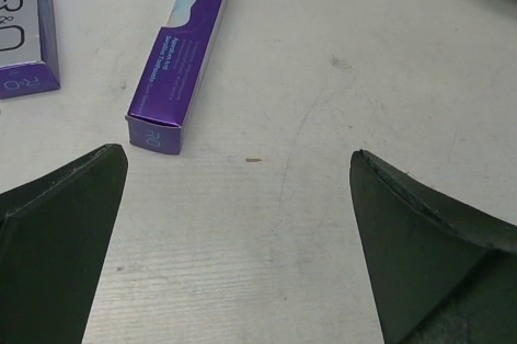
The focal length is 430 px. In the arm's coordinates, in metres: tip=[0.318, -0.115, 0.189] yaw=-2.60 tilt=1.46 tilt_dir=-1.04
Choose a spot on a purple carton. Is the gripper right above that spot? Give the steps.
Purple carton: at (167, 90)
Where the gripper would land: (211, 269)
Error right in the image: about -0.041 m
Error up in the image: about 0.109 m
Image right, in the arm's axes = (cos(yaw), sin(yaw)) = (cos(-2.60), sin(-2.60)) = (-0.857, -0.516)
Image up, in the arm's axes = (-sin(yaw), cos(yaw)) = (0.516, -0.857)
Move = error right * image right + error up * image up = -0.041 * (-0.857, -0.516) + 0.109 * (0.516, -0.857) = (0.091, -0.072) m
New position = tip + move = (0.318, -0.115) + (0.091, -0.072) = (0.409, -0.187) m
Distance to move = sqrt(0.091^2 + (-0.072)^2) = 0.116 m
Lined up (within 0.02 m)? 0.116 >= 0.02, so no
